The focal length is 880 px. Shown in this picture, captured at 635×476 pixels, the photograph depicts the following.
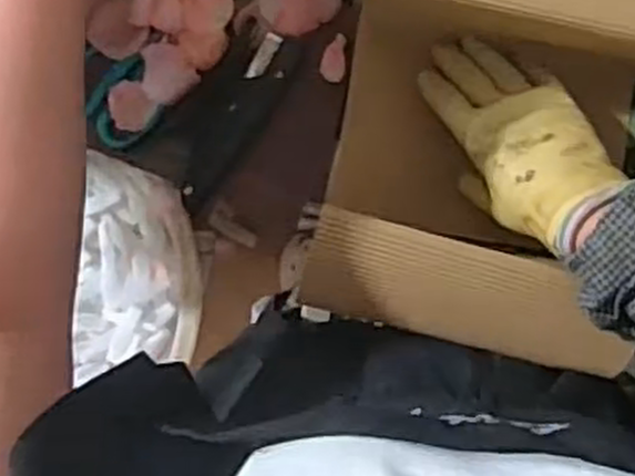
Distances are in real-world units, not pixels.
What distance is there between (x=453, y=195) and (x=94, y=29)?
30.8 cm

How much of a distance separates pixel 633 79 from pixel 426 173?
17.1 centimetres

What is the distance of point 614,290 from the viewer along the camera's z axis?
0.484 metres

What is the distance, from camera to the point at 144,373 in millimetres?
357

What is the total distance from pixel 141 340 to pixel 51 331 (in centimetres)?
100.6

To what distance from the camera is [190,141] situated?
0.716 meters

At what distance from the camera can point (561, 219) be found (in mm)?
513

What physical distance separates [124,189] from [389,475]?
1234mm

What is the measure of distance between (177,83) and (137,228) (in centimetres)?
81.7

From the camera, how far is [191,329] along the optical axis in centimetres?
119.9

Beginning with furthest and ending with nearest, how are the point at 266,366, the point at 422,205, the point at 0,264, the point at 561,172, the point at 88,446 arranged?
1. the point at 422,205
2. the point at 266,366
3. the point at 561,172
4. the point at 0,264
5. the point at 88,446

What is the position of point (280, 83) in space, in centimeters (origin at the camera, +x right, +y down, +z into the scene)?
(-2.7, -12.1, 69.2)

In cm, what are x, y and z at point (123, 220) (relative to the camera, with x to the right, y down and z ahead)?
(-30.9, -3.0, 148.8)

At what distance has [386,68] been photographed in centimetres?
63.8

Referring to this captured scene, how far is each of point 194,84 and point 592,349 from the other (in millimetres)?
366

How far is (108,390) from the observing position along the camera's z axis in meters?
0.339

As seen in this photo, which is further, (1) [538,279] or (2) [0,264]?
(1) [538,279]

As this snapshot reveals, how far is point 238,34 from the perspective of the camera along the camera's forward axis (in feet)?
2.297

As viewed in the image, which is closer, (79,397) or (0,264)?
(79,397)

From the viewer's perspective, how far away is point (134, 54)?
69.9 centimetres

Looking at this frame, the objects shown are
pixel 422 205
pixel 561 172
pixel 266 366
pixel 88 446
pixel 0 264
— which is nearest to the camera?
pixel 88 446

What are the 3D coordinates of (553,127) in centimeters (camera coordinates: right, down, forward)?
(15.4, -7.2, 55.9)

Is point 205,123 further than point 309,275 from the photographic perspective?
Yes
